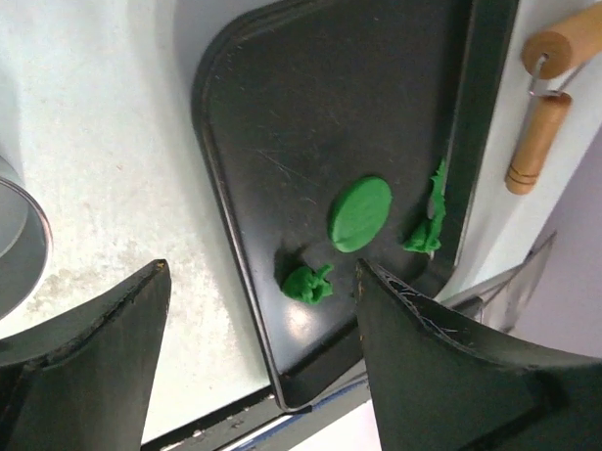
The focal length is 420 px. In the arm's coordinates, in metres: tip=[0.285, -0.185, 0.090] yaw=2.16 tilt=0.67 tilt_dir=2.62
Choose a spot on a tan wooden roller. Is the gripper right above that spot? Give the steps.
Tan wooden roller: at (575, 40)
Spot straight below the gripper: (162, 173)
Offset right in the image: about 0.337 m
Offset up in the image: about 0.027 m
Image right, in the arm's axes = (cos(yaw), sin(yaw)) = (cos(2.16), sin(2.16)) = (-0.556, 0.831)
Image up, in the arm's axes = (-sin(yaw), cos(yaw)) = (-0.831, -0.556)
Move = offset right * image right + offset up * image up = 0.337 * (-0.556, 0.831) + 0.027 * (-0.831, -0.556) = (-0.210, 0.265) m
New position = tip + move = (0.285, -0.185) + (-0.210, 0.265) = (0.075, 0.080) m
Distance to move = sqrt((-0.210)^2 + 0.265^2) = 0.338 m
Lined up (within 0.02 m)? 0.338 >= 0.02, so no
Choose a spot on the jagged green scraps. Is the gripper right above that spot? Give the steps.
Jagged green scraps: at (306, 283)
Spot straight below the gripper: (162, 173)
Offset right in the image: about 0.085 m
Offset up in the image: about -0.107 m
Image right, in the arm's axes = (cos(yaw), sin(yaw)) = (cos(2.16), sin(2.16)) = (-0.556, 0.831)
Image up, in the arm's axes = (-sin(yaw), cos(yaw)) = (-0.831, -0.556)
Move = offset right * image right + offset up * image up = 0.085 * (-0.556, 0.831) + (-0.107) * (-0.831, -0.556) = (0.042, 0.130) m
New position = tip + move = (0.285, -0.185) + (0.042, 0.130) = (0.327, -0.055) m
Distance to move = sqrt(0.042^2 + 0.130^2) = 0.137 m
Lined up (within 0.02 m)? 0.137 >= 0.02, so no
